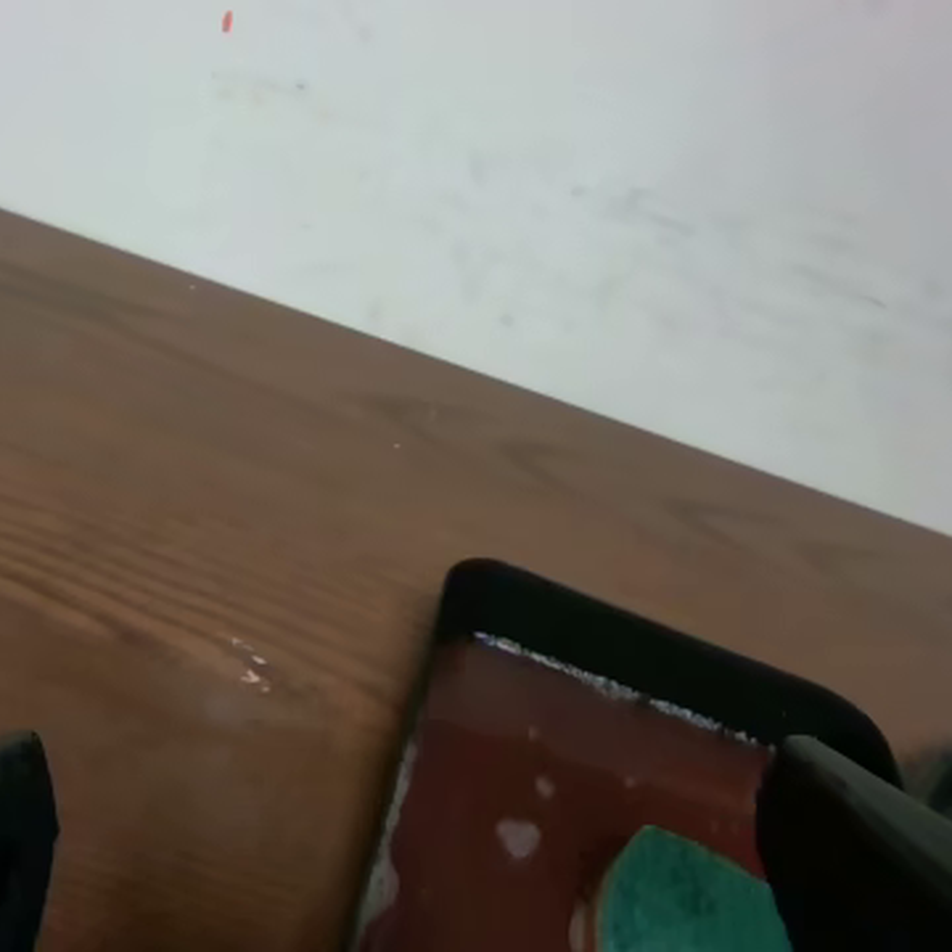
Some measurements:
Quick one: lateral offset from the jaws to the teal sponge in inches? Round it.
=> Should be 3 inches to the right.
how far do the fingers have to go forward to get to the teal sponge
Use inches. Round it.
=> That'd be 4 inches.
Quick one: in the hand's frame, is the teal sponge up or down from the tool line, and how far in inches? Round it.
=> 6 inches down in the wrist view.
